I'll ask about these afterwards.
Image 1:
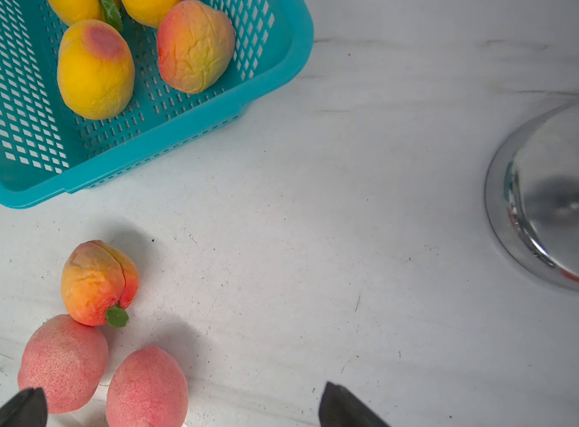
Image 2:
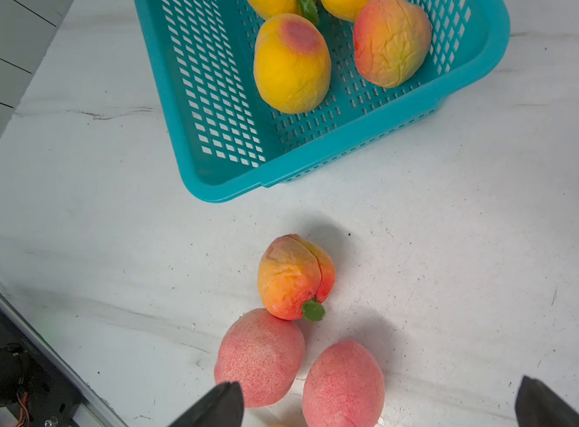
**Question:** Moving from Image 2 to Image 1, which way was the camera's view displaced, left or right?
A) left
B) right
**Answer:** B

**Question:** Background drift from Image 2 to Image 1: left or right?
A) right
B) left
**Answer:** B

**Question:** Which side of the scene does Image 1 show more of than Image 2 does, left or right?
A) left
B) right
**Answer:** B

